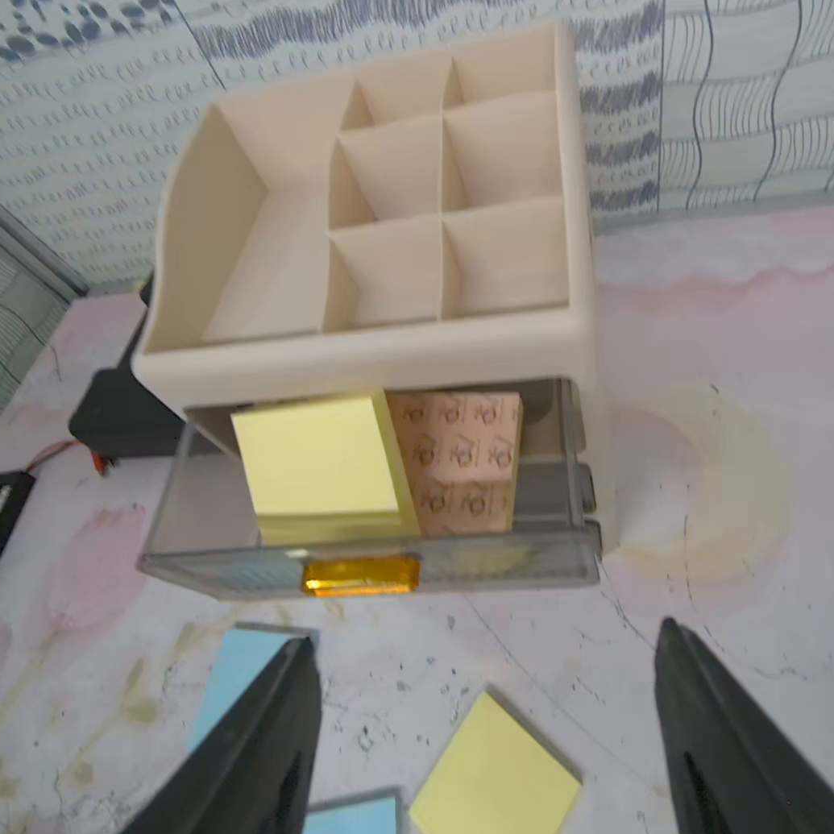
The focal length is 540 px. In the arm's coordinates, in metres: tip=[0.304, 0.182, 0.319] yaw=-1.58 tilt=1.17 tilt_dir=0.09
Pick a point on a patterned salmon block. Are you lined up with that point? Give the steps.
Patterned salmon block: at (465, 459)
Going straight down, the gripper lands at: (604, 791)
Gap right in the image ≈ -0.040 m
Gap up in the image ≈ 0.114 m
Image right, in the arm's axes = (cos(yaw), sin(yaw)) = (cos(-1.58), sin(-1.58)) = (-0.009, -1.000)
Image up, in the arm's axes = (-sin(yaw), cos(yaw)) = (1.000, -0.009)
Move = gap right * image right + gap up * image up = -0.040 * (-0.009, -1.000) + 0.114 * (1.000, -0.009) = (0.114, 0.039) m
Target = tip + move = (0.304, 0.182) + (0.114, 0.039) = (0.418, 0.221) m
Length of the move = sqrt(0.114^2 + 0.039^2) = 0.120 m
Lined up (within 0.02 m)? 0.120 >= 0.02, so no
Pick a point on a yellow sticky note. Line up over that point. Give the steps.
Yellow sticky note: at (316, 459)
Going straight down, the gripper lands at: (604, 791)
Gap right in the image ≈ -0.098 m
Gap up in the image ≈ 0.099 m
Image right, in the arm's axes = (cos(yaw), sin(yaw)) = (cos(-1.58), sin(-1.58)) = (-0.009, -1.000)
Image up, in the arm's axes = (-sin(yaw), cos(yaw)) = (1.000, -0.009)
Move = gap right * image right + gap up * image up = -0.098 * (-0.009, -1.000) + 0.099 * (1.000, -0.009) = (0.100, 0.097) m
Target = tip + move = (0.304, 0.182) + (0.100, 0.097) = (0.404, 0.279) m
Length of the move = sqrt(0.100^2 + 0.097^2) = 0.139 m
Lined up before the move (within 0.02 m)? 0.139 >= 0.02, so no
